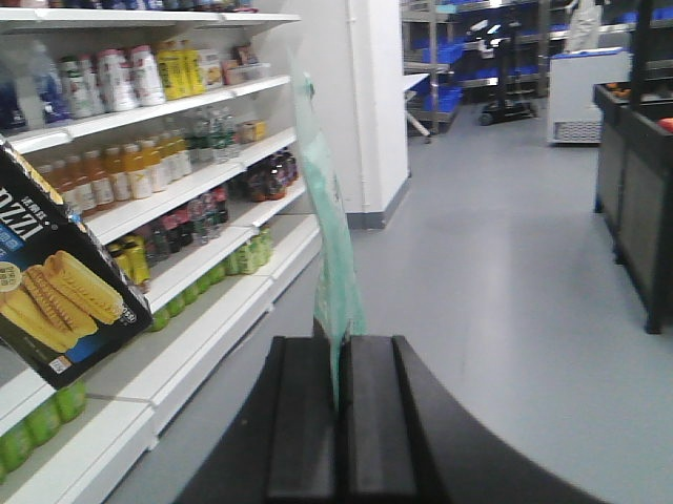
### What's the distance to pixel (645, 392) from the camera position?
1.59 meters

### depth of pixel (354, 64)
2.83 meters

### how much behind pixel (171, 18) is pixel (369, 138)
1.28 meters

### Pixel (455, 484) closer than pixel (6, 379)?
Yep

